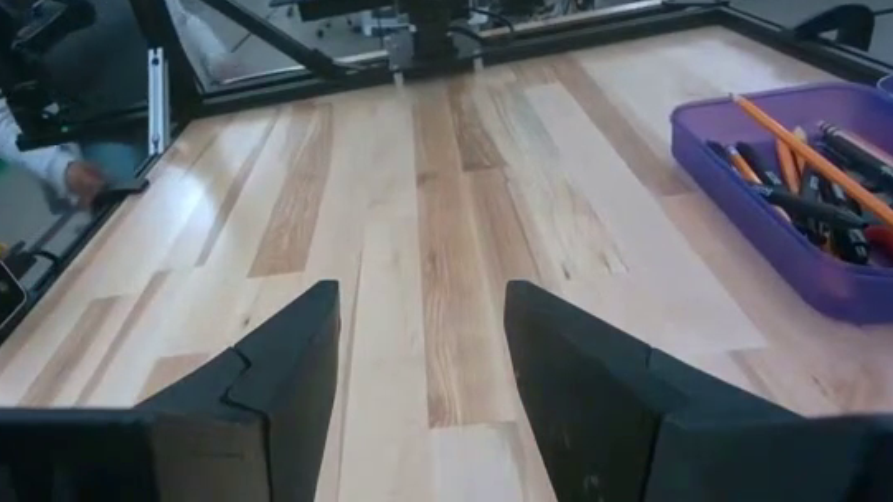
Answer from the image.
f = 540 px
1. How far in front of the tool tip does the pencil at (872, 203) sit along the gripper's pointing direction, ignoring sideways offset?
Around 19.1 centimetres
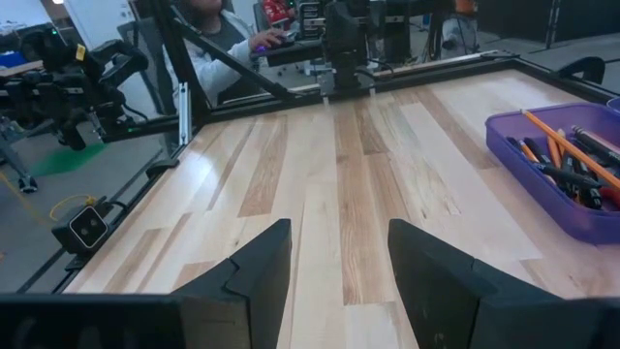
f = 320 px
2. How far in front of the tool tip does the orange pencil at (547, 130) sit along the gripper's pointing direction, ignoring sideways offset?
Around 27.7 centimetres
